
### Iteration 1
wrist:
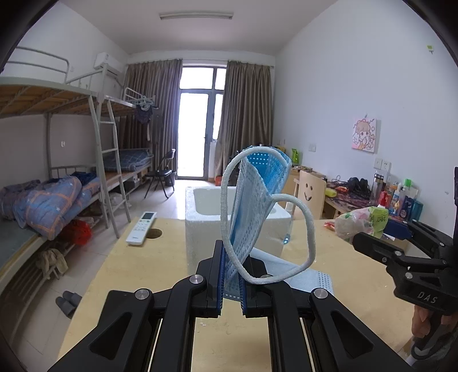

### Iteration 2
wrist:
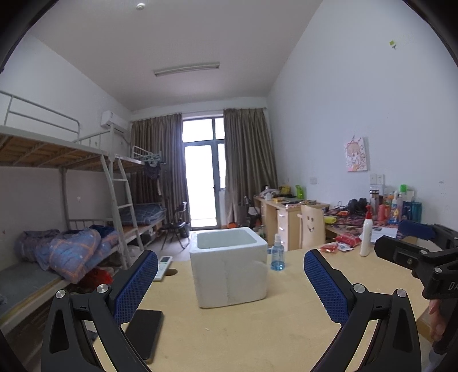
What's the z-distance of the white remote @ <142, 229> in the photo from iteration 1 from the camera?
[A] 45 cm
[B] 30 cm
A

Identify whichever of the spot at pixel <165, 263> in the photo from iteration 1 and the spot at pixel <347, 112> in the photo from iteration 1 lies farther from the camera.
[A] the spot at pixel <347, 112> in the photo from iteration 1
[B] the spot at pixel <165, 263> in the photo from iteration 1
A

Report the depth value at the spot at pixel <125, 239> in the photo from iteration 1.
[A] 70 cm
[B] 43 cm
B

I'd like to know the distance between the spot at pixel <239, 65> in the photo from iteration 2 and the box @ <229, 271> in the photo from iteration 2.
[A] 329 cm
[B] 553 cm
A

